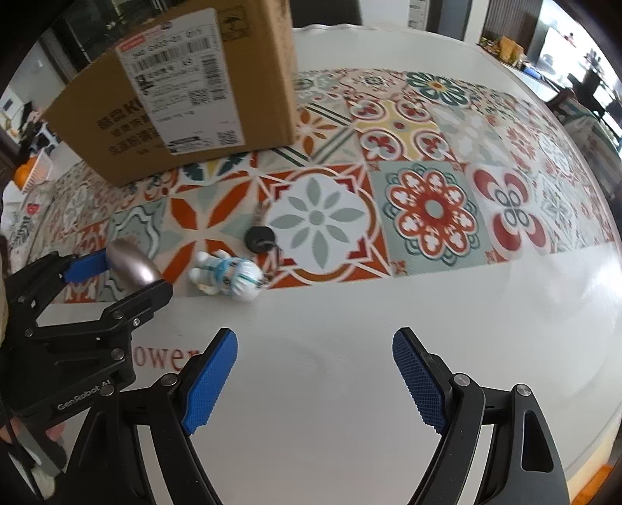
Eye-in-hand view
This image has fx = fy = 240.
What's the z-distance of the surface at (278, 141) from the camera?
183 millimetres
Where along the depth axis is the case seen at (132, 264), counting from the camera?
124 millimetres
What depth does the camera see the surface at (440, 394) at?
65 millimetres
